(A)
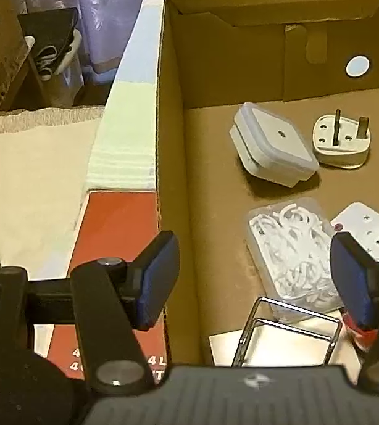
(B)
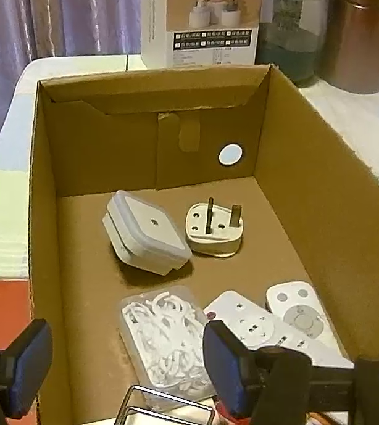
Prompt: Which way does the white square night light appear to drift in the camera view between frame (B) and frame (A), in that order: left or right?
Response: right

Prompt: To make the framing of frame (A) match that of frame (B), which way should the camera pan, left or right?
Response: right

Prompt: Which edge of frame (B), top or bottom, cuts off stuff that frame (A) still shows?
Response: bottom

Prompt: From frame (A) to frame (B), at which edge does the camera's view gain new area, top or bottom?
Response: top

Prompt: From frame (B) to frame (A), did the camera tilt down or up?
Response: down

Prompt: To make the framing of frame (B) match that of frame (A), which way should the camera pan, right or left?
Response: left

